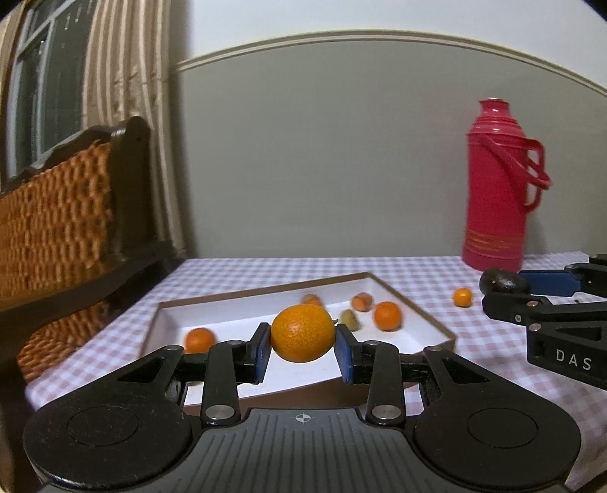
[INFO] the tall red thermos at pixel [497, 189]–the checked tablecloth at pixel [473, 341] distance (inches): 12.9
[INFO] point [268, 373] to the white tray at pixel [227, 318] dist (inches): 5.3
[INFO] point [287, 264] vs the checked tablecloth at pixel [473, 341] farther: point [287, 264]
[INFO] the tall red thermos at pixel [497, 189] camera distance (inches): 17.9
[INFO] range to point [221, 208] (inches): 28.2
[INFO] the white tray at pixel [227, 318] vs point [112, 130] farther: point [112, 130]
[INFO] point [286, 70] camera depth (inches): 22.7
